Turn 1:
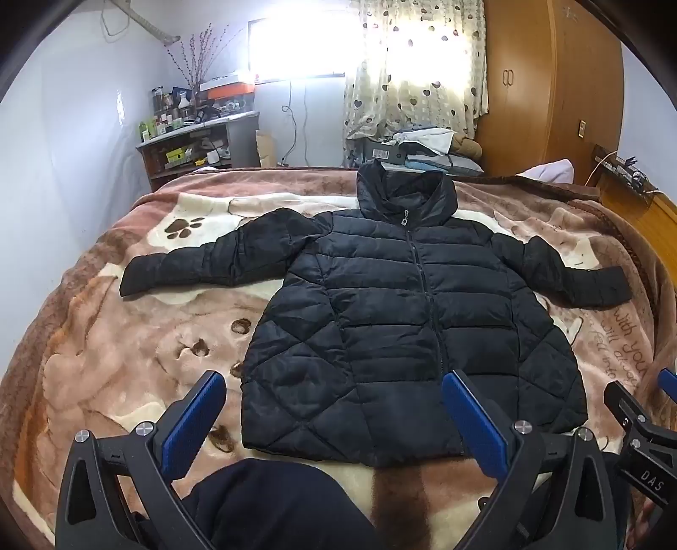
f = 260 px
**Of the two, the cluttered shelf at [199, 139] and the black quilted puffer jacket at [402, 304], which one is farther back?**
cluttered shelf

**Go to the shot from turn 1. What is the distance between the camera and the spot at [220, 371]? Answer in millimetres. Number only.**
318

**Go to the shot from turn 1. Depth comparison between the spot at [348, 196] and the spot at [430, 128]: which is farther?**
spot at [430, 128]

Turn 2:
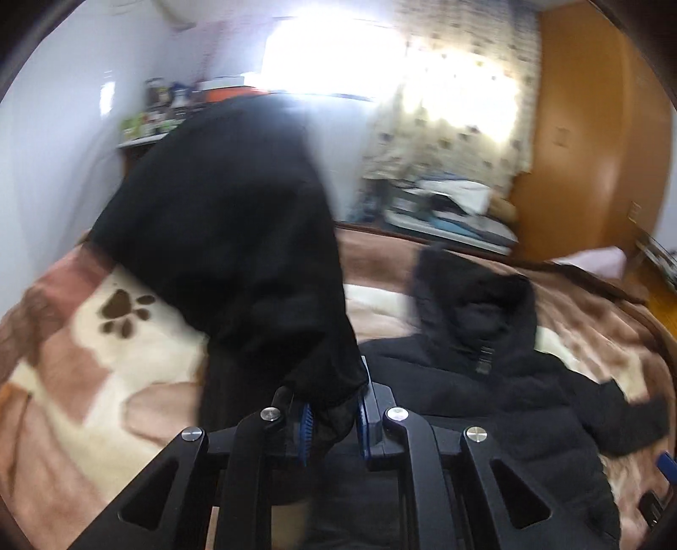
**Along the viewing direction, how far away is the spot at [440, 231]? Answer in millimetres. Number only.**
1073

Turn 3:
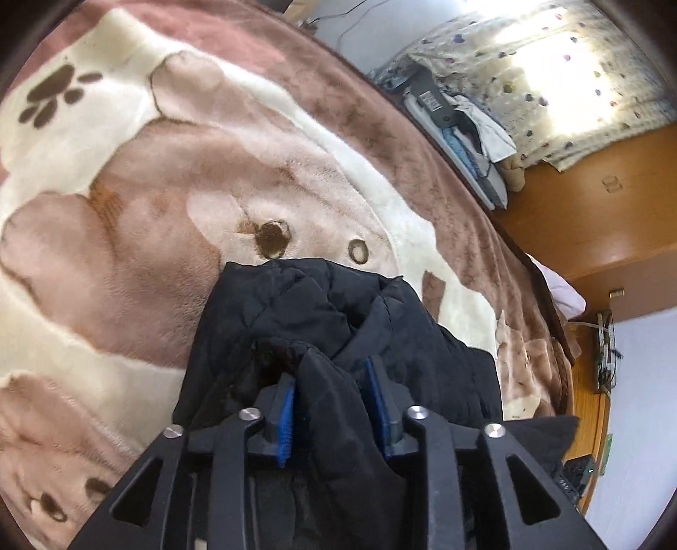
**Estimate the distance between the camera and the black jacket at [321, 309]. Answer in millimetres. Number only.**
193

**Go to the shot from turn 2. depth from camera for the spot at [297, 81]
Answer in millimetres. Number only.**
1051

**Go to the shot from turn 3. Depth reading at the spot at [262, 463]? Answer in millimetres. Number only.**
67

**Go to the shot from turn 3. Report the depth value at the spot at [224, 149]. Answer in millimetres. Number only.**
223

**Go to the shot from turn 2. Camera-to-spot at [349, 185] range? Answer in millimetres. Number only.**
1366

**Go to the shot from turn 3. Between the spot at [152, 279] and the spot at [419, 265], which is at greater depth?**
spot at [419, 265]

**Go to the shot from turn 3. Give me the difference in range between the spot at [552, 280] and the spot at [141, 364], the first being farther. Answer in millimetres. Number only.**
545

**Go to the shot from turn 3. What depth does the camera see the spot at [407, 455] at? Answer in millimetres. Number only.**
69

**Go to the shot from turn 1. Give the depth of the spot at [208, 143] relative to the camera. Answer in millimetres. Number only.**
1288

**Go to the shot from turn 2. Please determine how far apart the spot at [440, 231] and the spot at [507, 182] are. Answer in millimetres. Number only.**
604

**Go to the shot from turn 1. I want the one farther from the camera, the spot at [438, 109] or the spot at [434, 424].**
spot at [438, 109]

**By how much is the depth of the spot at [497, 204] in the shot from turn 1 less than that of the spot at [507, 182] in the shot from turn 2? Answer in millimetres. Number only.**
371

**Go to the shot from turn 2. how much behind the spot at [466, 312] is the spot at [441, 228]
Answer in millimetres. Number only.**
649

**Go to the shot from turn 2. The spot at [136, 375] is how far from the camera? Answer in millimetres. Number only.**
265

